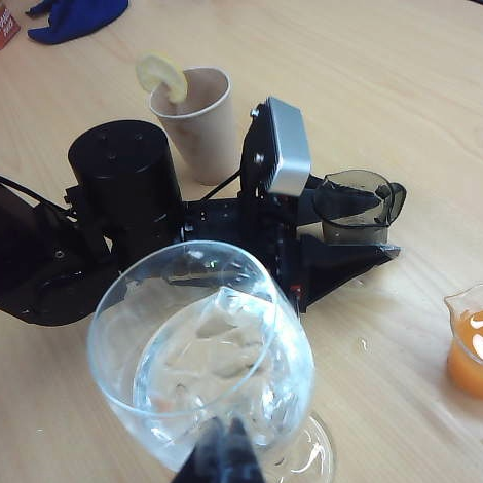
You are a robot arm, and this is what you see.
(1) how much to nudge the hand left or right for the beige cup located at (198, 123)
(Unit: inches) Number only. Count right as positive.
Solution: -2.5
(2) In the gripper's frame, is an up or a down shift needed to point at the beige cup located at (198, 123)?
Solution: down
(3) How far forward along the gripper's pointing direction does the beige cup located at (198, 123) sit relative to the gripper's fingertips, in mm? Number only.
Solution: 341
